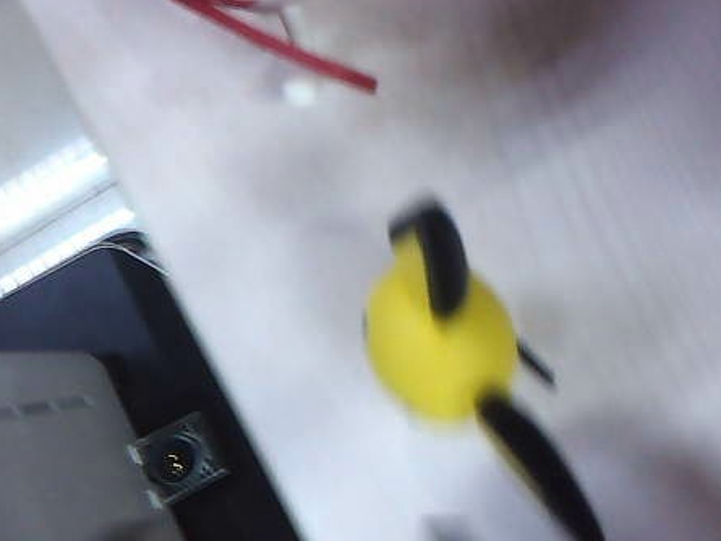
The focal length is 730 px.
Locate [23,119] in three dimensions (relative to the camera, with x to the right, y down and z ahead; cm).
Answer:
(-47.5, -21.4, 103.8)

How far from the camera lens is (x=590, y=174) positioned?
0.18 m

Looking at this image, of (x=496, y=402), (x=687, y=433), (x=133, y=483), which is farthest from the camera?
(x=133, y=483)

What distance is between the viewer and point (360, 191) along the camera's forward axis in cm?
18.5

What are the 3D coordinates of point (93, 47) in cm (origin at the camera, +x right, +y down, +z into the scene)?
(-7.1, -5.9, 19.5)

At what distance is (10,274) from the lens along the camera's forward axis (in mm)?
1031

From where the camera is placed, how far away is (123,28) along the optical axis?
7.65 inches

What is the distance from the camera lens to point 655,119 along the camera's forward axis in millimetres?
177

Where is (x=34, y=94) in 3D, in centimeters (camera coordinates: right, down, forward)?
(-45.9, -24.8, 103.8)

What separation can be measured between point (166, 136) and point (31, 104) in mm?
962

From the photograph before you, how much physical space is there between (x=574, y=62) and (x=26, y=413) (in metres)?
0.60

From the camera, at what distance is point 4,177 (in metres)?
1.04

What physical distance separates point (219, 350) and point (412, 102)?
0.08m

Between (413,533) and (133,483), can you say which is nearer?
(413,533)

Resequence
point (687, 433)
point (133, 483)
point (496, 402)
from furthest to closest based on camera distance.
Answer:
point (133, 483)
point (687, 433)
point (496, 402)

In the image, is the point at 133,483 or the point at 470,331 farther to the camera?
the point at 133,483

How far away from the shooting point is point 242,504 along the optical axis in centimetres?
83.1

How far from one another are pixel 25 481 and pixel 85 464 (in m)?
0.11

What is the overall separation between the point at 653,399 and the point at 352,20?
0.391 ft

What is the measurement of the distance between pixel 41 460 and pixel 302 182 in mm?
546

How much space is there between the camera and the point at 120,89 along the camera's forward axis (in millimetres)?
194

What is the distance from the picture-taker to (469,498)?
0.590 feet

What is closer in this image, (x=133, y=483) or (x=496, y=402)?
(x=496, y=402)
